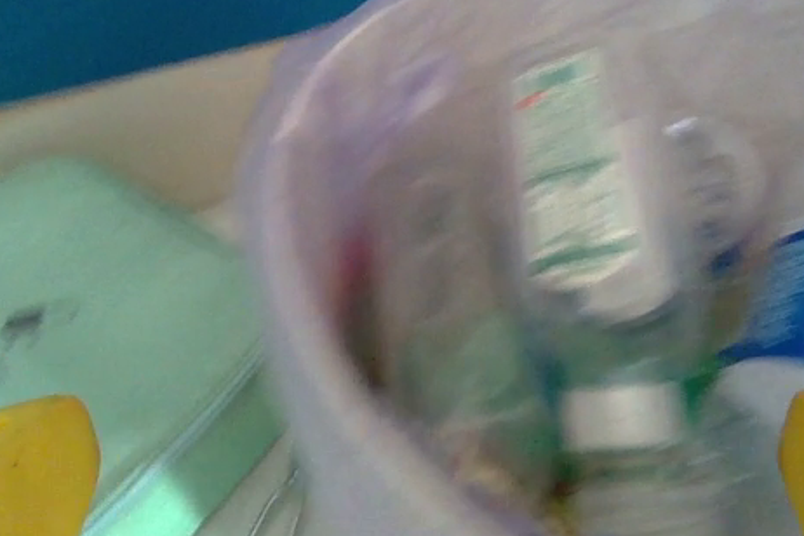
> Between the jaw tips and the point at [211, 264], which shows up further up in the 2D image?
the point at [211, 264]
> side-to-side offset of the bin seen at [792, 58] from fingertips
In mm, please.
152mm right
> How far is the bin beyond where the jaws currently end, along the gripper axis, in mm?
210mm
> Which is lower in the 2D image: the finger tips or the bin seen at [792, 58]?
the finger tips
